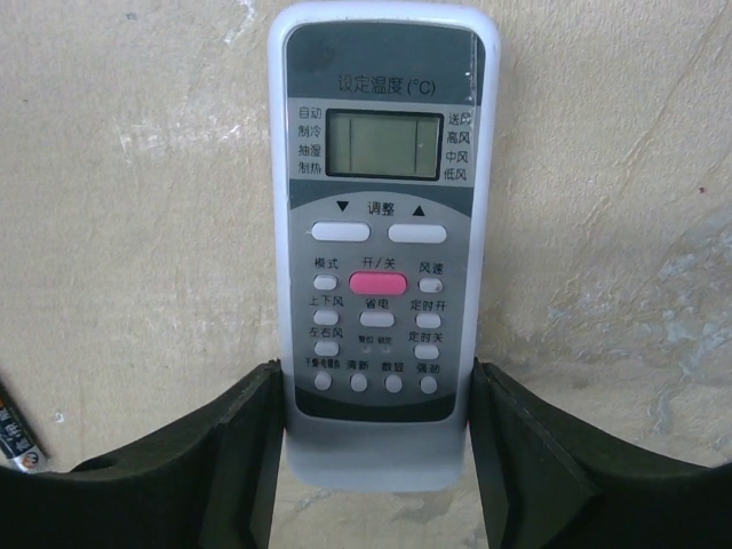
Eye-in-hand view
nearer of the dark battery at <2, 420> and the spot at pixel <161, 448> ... The spot at pixel <161, 448>.
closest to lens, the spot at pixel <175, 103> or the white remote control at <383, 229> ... The white remote control at <383, 229>.
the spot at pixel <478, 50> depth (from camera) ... 4.4 inches.
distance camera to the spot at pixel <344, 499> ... 7.1 inches.
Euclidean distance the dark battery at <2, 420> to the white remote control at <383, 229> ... 6.1 inches.
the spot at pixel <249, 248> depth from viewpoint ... 6.2 inches.
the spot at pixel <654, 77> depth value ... 5.2 inches.
